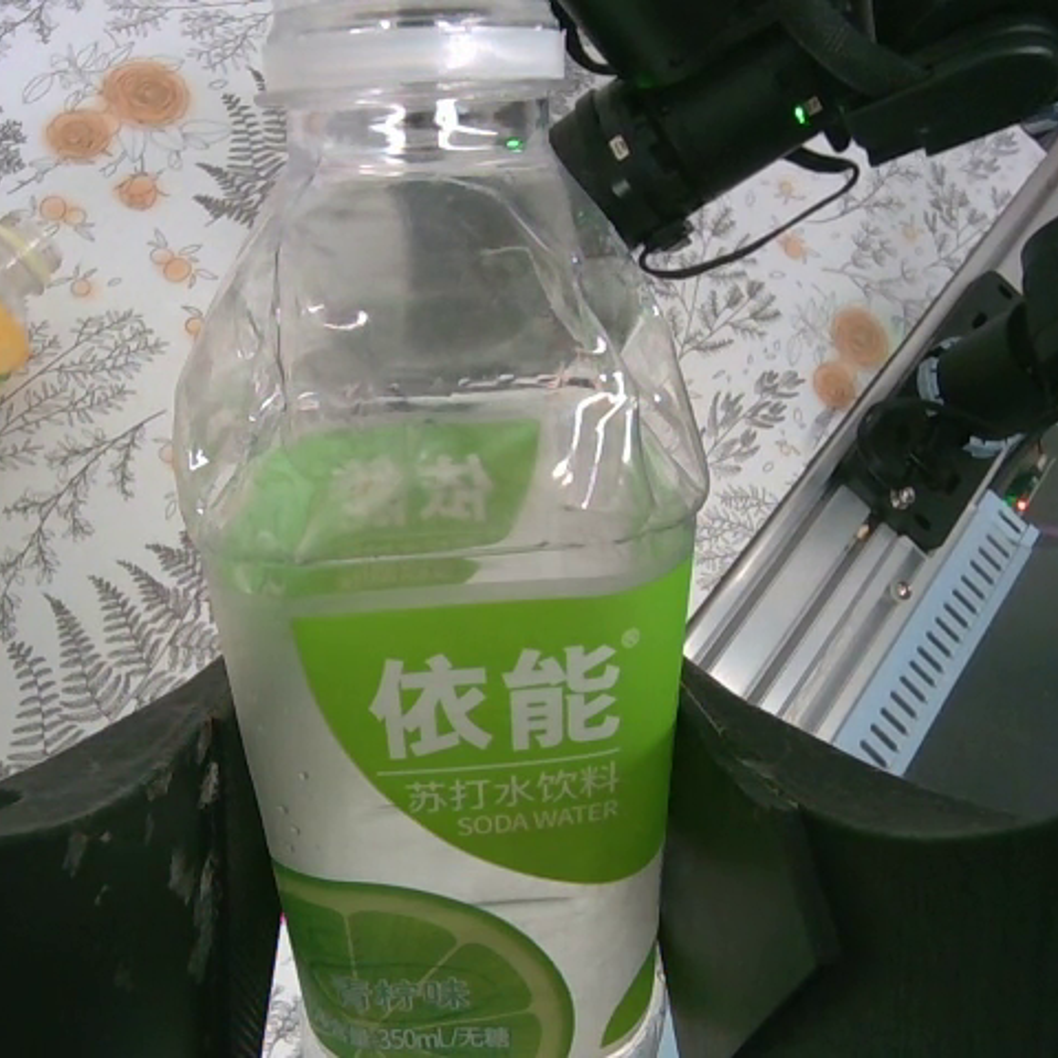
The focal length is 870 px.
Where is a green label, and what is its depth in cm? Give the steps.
Position in the image: (512, 721)
Edge pixels: (355, 764), (673, 718)
Span in the image = sqrt((673 - 355)^2 + (764 - 718)^2) = 321 px
Physical span ≈ 3.6 cm
Depth = focal length * physical span / span in the image = 870 * 3.6 / 321 = 9.8 cm
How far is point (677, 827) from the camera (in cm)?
10.2
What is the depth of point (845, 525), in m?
0.46
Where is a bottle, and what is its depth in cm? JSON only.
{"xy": [444, 483], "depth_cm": 8.3}
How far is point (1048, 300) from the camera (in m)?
0.40
